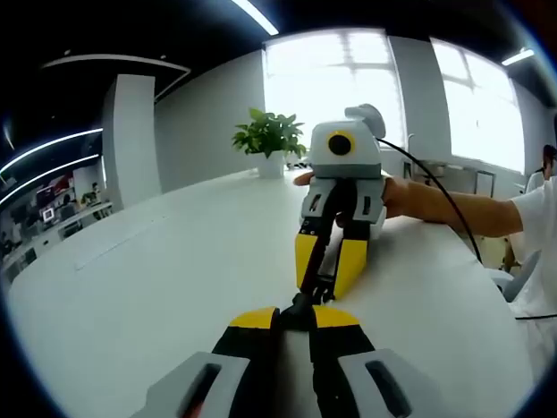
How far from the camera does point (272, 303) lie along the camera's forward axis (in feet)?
0.431

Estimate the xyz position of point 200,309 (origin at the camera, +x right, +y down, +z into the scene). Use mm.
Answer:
(-63, 79, 127)

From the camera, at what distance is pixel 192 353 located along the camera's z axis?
8.5 centimetres

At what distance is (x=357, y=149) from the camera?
149mm

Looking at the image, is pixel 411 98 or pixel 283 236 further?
pixel 411 98

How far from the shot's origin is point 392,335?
8.2 cm

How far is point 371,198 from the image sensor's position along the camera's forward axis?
0.552ft

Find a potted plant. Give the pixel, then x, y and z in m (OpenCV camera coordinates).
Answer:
[269,140], at (-0.045, -0.327, 0.861)

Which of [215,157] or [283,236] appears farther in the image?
[215,157]

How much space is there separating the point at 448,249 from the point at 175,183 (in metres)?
3.332

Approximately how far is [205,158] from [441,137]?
3.131 m

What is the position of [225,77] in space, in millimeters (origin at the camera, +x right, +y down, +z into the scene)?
(-759, -1848, 2121)

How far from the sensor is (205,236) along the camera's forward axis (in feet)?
0.900

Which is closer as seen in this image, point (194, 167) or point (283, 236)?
point (283, 236)

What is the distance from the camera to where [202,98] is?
2.295 metres

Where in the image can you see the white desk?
(154,272)

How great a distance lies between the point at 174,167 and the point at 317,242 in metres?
3.205

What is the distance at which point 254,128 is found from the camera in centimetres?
87.8

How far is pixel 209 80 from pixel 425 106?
287.6 centimetres
